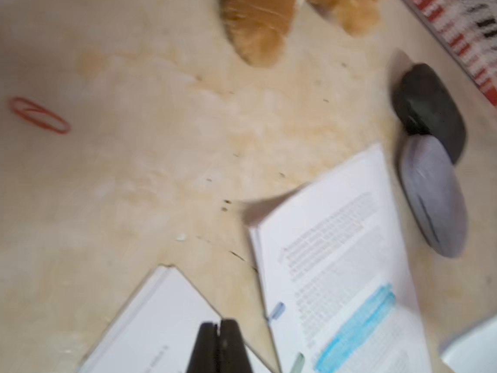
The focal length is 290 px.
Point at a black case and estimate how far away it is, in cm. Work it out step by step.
Pixel: (427, 112)
Edges: (407, 131), (454, 102)
Size in the image = √((454 − 407)² + (131 − 102)²) = 55 px
Real size ≈ 6.9 cm
Depth = focal length × real size / size in the image = 290 × 6.9 / 55 = 36.4 cm
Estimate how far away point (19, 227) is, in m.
0.144
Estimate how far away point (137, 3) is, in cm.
18.3
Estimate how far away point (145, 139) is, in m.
0.181
